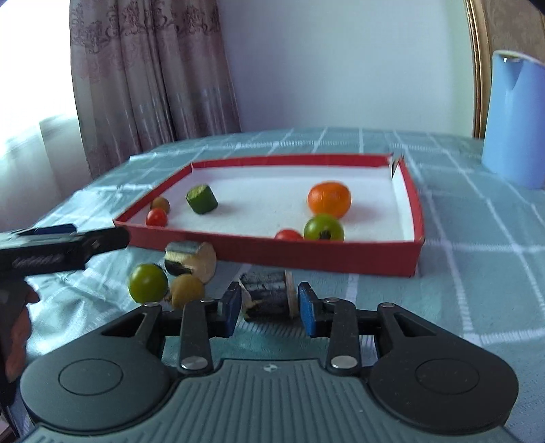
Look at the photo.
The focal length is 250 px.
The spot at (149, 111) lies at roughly 35.7 in from the camera.
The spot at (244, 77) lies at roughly 48.2 in from the camera.
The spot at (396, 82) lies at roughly 33.4 in from the camera.
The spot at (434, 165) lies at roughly 13.9 in from the camera.
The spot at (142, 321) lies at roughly 2.9 in from the camera.
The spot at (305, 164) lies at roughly 13.7 in from the camera.
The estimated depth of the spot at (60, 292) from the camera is 8.1 in.
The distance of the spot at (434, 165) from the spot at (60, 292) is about 22.0 in.
